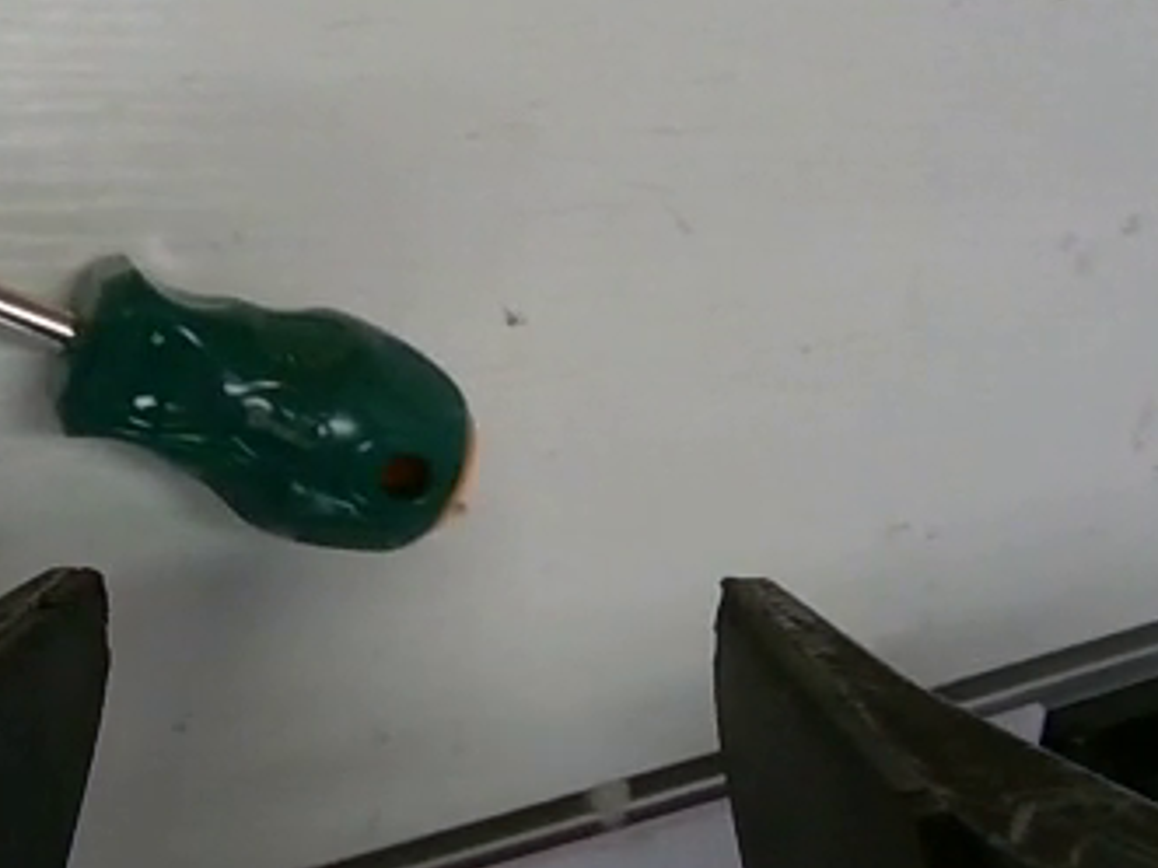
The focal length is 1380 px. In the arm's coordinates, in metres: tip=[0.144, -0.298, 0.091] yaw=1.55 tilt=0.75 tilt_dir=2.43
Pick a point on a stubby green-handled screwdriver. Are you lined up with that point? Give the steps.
Stubby green-handled screwdriver: pixel (306, 418)
Going straight down, the gripper lands at: (231, 470)
Gap right in the picture ~ 0.011 m
Gap up in the picture ~ 0.006 m
Picture right, in the arm's axes = (cos(yaw), sin(yaw)) = (cos(1.55), sin(1.55)) = (0.021, 1.000)
Picture up, in the arm's axes = (-sin(yaw), cos(yaw)) = (-1.000, 0.021)
Move = gap right * picture right + gap up * picture up = 0.011 * (0.021, 1.000) + 0.006 * (-1.000, 0.021) = (-0.006, 0.011) m
Target = tip + move = (0.144, -0.298) + (-0.006, 0.011) = (0.138, -0.287) m
Length of the move = sqrt((-0.006)**2 + 0.011**2) = 0.013 m
Lined up (within 0.02 m)? 0.013 < 0.02, so yes
